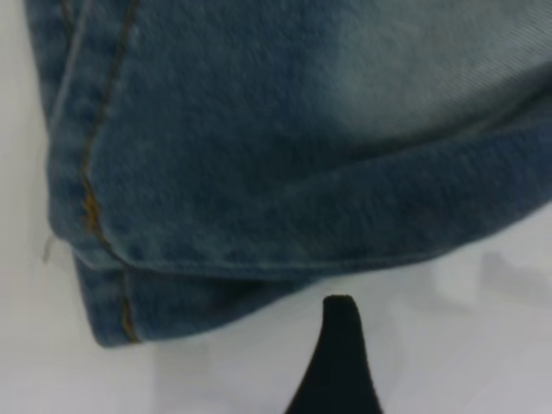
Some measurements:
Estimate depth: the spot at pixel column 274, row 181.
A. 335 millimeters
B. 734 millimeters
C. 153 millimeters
C
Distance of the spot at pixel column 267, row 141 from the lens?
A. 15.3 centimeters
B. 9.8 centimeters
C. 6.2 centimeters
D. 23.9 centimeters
A
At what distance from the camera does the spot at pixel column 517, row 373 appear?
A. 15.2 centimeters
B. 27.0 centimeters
A
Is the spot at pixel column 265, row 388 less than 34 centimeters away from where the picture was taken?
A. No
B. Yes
B
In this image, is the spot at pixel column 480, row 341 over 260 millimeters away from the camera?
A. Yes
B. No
B
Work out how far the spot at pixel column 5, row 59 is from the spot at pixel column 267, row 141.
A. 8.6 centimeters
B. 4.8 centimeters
A
